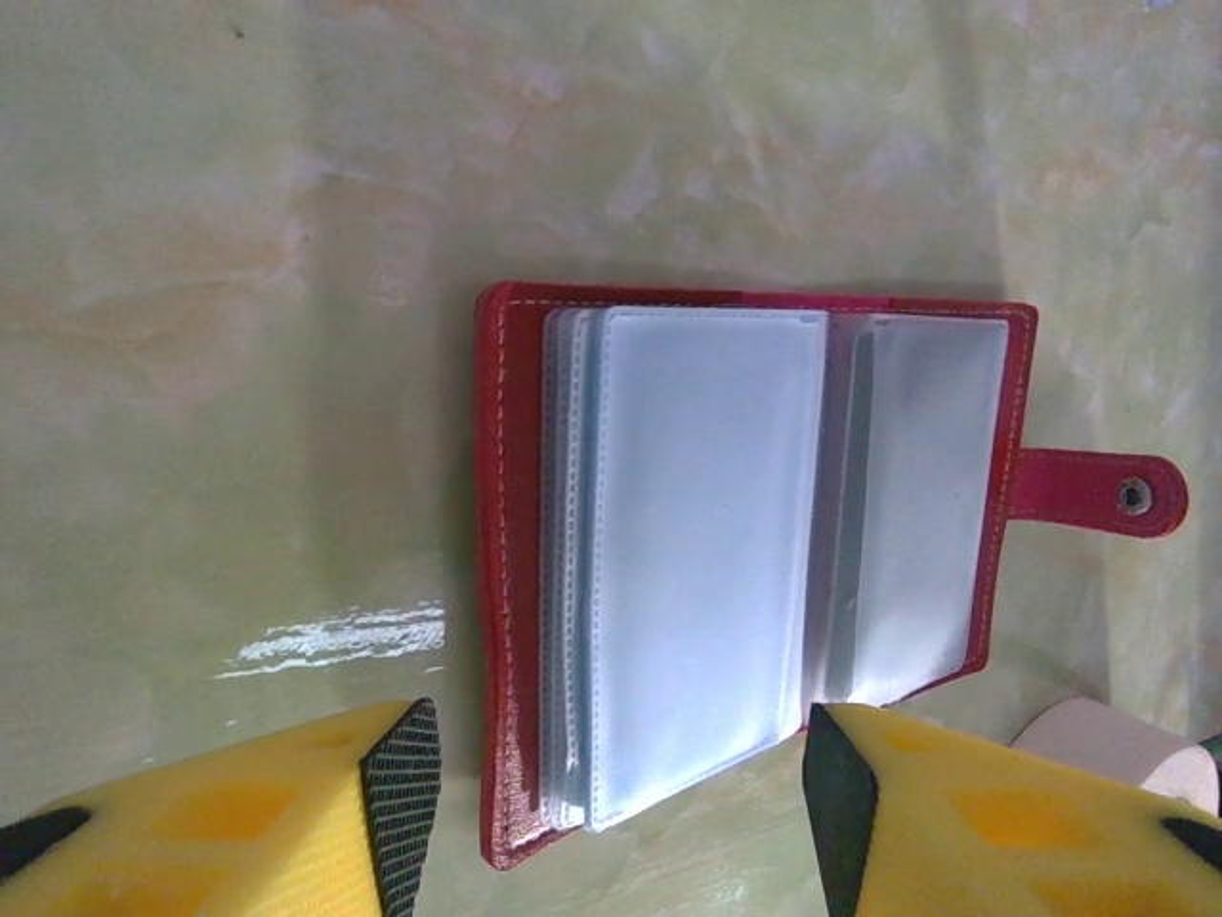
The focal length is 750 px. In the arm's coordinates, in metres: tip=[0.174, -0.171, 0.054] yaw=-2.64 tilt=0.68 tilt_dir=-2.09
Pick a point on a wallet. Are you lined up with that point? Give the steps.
Wallet: pixel (707, 554)
Where the gripper would land if lowered straight down: (498, 605)
Offset right in the picture ≈ 0.040 m
Offset up in the picture ≈ 0.003 m
Picture right, in the arm's axes = (cos(yaw), sin(yaw)) = (cos(-2.64), sin(-2.64)) = (-0.877, -0.481)
Picture up, in the arm's axes = (-sin(yaw), cos(yaw)) = (0.481, -0.877)
Move = offset right · picture right + offset up · picture up = 0.040 · (-0.877, -0.481) + 0.003 · (0.481, -0.877) = (-0.034, -0.022) m
Target = tip + move = (0.174, -0.171) + (-0.034, -0.022) = (0.140, -0.193) m
Distance to move = √((-0.034)² + (-0.022)²) = 0.040 m
Lined up (within 0.02 m)? 0.040 ≥ 0.02, so no
